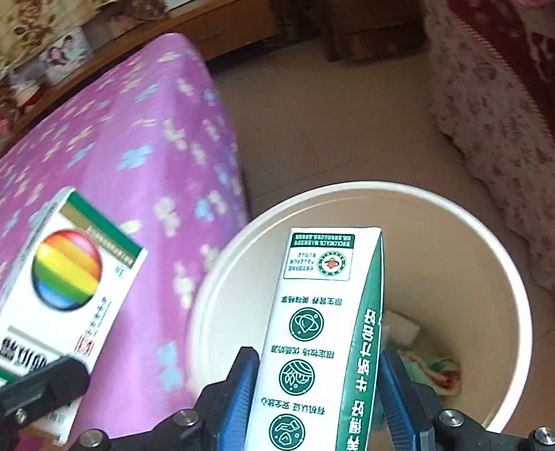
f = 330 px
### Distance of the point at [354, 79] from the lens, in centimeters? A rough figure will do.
That's 111 cm.

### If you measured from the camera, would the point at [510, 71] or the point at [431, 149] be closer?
The point at [510, 71] is closer.

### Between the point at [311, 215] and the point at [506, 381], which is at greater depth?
The point at [311, 215] is more distant.

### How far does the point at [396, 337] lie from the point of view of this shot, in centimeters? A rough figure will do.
About 41 cm from the camera.

